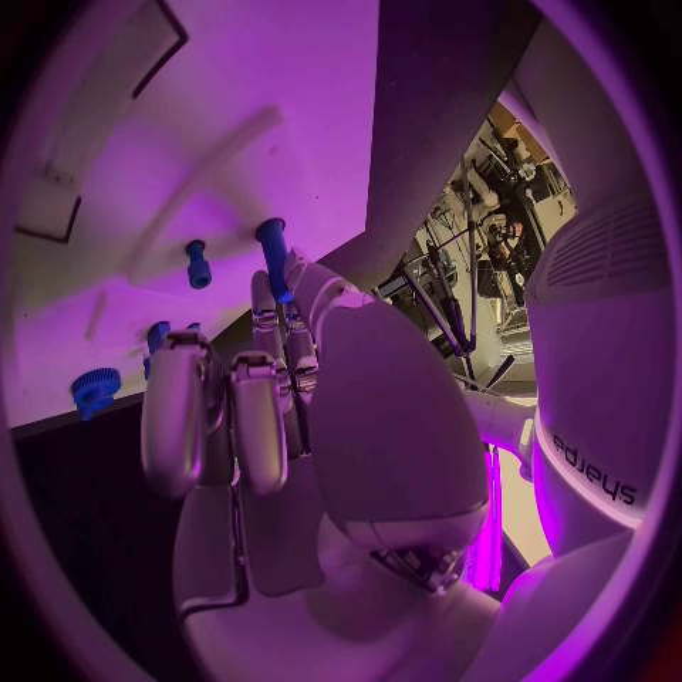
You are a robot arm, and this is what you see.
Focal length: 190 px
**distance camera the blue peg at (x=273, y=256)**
115 millimeters

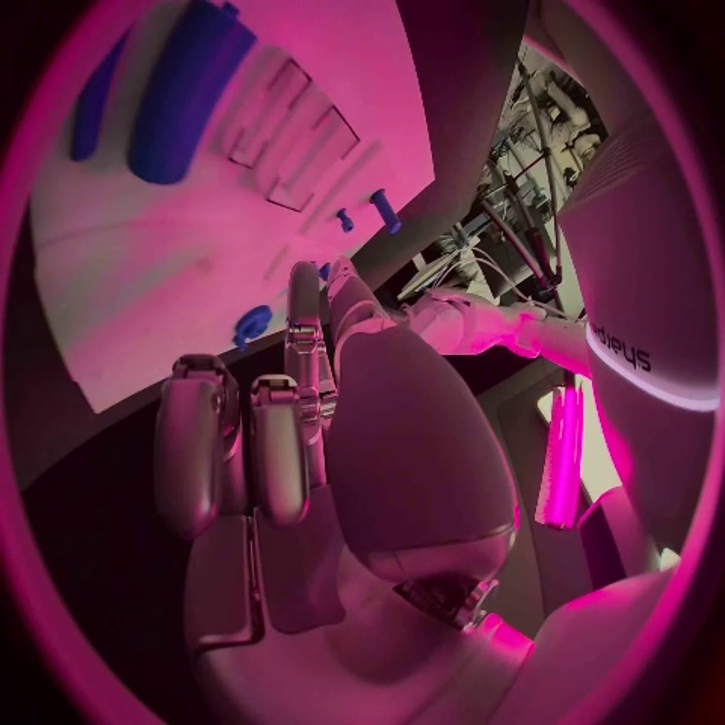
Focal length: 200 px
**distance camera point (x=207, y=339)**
232 millimeters

